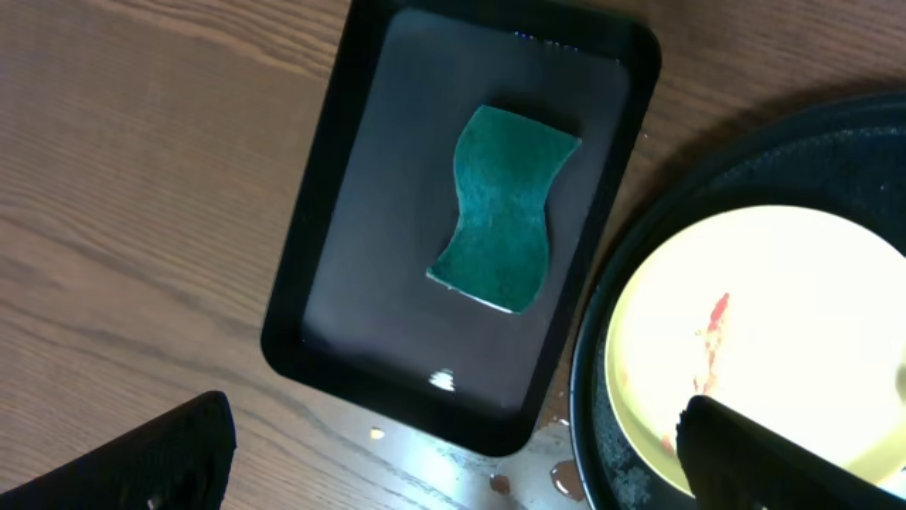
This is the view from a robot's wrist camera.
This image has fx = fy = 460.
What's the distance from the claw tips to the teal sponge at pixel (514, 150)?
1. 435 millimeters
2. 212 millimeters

2

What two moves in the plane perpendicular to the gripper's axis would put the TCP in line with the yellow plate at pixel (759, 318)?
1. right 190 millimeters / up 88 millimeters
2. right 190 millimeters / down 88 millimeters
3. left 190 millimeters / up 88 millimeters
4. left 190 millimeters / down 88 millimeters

2

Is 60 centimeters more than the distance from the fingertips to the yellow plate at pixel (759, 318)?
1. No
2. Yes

2

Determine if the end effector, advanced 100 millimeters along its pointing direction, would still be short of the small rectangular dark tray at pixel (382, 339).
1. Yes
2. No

1

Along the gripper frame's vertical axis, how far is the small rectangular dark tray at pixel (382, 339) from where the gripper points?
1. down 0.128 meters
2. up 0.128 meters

1

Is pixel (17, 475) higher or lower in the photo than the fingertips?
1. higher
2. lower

2

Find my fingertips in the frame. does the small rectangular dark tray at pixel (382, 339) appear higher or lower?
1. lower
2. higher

2

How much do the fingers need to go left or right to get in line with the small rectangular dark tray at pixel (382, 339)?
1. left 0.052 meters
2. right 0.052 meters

1

